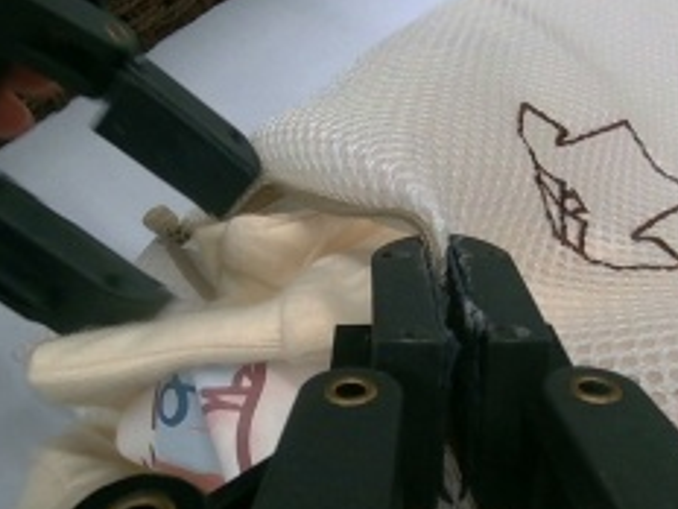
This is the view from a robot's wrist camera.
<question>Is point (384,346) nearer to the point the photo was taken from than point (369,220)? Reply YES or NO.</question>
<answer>YES</answer>
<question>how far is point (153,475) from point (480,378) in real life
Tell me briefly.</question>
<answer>About 4 centimetres, straight-line.</answer>
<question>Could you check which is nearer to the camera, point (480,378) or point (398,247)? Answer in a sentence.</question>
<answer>Point (480,378) is the nearer one.</answer>
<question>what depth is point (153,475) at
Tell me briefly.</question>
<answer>Approximately 6 centimetres.</answer>
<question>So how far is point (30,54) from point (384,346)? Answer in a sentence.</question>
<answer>It's about 13 centimetres.</answer>
